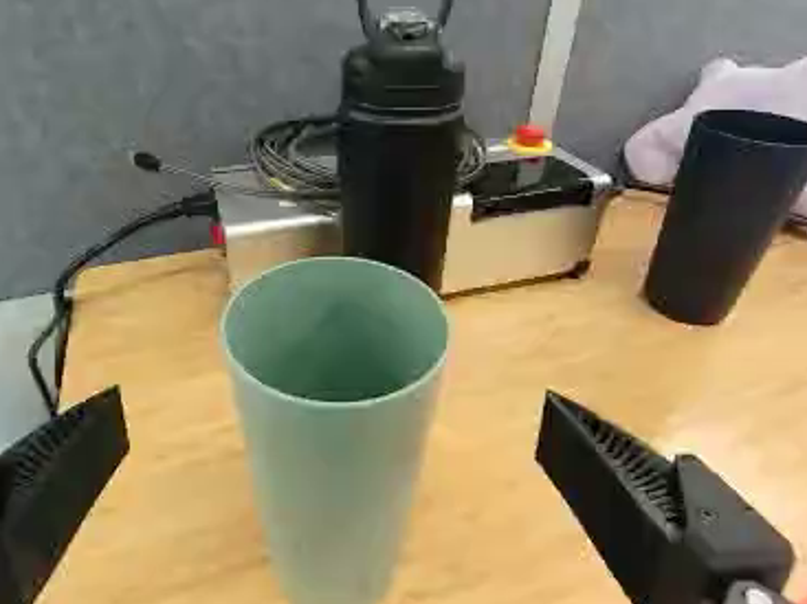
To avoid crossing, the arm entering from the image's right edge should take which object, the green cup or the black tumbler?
the black tumbler
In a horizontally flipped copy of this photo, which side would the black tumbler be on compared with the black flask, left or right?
left
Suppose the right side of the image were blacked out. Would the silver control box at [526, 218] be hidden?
yes
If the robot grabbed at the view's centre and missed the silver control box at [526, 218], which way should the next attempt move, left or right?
right
